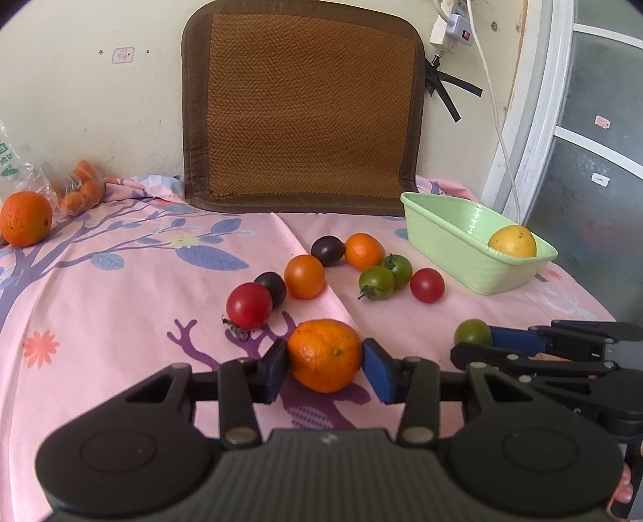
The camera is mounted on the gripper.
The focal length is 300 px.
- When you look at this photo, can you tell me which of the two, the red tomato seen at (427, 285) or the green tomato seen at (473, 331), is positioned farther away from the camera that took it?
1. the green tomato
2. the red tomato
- 2
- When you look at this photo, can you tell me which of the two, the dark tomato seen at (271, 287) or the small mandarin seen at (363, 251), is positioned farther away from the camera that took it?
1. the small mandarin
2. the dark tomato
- 1
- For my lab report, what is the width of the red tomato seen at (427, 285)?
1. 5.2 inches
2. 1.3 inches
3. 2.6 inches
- 2
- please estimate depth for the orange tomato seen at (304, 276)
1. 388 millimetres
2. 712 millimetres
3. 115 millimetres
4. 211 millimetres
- 4
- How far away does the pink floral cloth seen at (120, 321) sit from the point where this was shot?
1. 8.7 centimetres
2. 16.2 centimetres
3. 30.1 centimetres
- 2
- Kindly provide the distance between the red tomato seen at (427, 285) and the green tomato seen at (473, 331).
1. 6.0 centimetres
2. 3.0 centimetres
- 1
